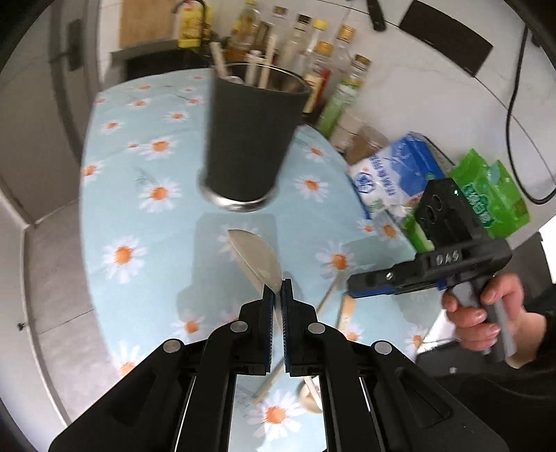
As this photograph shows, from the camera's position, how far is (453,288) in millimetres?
163

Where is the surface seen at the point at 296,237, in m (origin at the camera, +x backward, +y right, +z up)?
(-0.285, 0.023, -0.006)

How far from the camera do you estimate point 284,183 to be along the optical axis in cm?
33.0

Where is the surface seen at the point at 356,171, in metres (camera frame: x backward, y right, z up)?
(-0.362, 0.139, 0.110)

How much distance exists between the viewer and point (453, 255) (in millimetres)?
132

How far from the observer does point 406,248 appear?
0.34 m

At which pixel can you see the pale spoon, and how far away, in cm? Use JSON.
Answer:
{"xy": [259, 259], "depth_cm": 14.1}

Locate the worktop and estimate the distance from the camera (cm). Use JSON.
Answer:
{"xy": [149, 223], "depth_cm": 23.5}

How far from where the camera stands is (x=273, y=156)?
0.745 feet

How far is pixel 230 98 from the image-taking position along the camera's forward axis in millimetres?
158

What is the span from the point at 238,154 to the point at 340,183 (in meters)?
0.22

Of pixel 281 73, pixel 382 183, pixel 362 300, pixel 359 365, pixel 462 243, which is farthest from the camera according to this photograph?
pixel 382 183

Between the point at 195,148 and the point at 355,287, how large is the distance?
12.34 inches

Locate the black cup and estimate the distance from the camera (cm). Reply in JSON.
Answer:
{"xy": [248, 139], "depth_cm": 19.4}

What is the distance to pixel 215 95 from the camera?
0.16m

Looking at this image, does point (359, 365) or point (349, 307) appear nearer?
point (359, 365)

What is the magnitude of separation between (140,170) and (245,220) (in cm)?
18.4

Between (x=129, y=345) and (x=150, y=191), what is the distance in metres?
0.20

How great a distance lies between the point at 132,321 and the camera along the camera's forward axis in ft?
0.57

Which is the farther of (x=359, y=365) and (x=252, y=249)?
(x=252, y=249)
